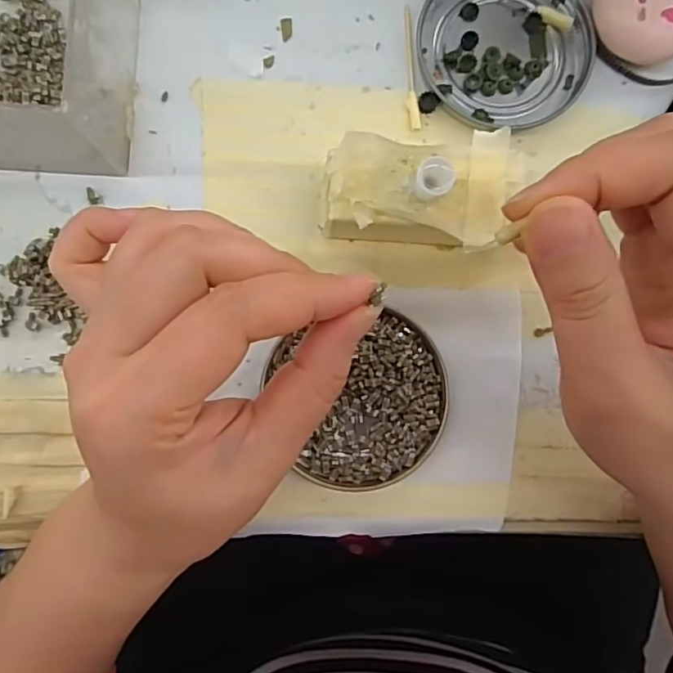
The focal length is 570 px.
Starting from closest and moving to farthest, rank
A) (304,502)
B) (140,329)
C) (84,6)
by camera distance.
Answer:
1. (140,329)
2. (84,6)
3. (304,502)

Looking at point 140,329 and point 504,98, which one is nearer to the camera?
point 140,329

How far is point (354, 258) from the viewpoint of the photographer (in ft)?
0.844

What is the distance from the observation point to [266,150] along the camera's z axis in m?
0.257

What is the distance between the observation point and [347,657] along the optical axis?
0.334 metres

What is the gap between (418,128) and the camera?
10.23 inches

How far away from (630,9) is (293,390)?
0.226 meters

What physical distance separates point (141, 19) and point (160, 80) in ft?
0.098

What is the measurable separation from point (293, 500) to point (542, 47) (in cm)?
23.7

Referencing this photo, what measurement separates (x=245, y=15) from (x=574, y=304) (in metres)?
0.208

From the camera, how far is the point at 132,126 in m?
0.252

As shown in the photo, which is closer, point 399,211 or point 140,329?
point 140,329

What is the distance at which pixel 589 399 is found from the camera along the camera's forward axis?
0.518ft

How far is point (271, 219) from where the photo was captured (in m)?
0.256

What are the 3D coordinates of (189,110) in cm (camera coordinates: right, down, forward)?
(-6.8, -10.4, 25.6)

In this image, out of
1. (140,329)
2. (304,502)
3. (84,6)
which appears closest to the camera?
(140,329)

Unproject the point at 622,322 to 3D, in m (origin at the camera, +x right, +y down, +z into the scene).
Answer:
(0.073, -0.004, 0.148)

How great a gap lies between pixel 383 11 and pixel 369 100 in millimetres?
43

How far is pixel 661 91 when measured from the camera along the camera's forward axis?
268 mm

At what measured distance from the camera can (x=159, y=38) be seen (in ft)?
0.840

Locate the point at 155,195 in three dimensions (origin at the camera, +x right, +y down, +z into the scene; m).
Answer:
(-0.082, -0.065, 0.254)

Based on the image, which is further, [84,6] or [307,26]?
[307,26]
